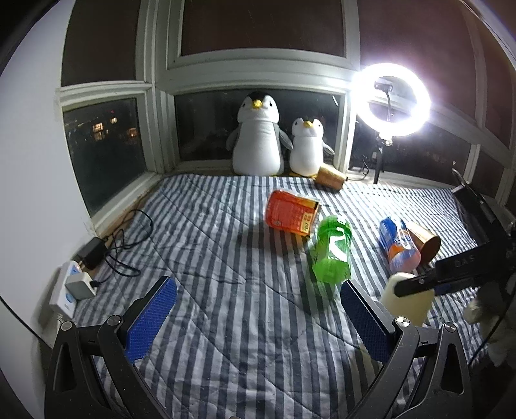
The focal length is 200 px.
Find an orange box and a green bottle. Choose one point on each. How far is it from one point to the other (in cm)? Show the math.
Orange box: at (291, 213), depth ≈ 36.8 cm
Green bottle: at (332, 267), depth ≈ 28.2 cm
Offset in the image plane ≈ 9.9 cm
Depth offset = 36.8 - 28.2 = 8.6 cm
Distance = √(offset in the image plane² + depth offset²) = √(9.9² + 8.6²) = 13.1 cm
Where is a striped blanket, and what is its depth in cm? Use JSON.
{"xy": [253, 339], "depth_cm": 22.5}
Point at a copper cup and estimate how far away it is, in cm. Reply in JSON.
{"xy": [427, 242], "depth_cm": 31.8}
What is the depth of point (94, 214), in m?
0.432
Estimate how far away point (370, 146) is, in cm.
65.7
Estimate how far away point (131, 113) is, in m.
0.532
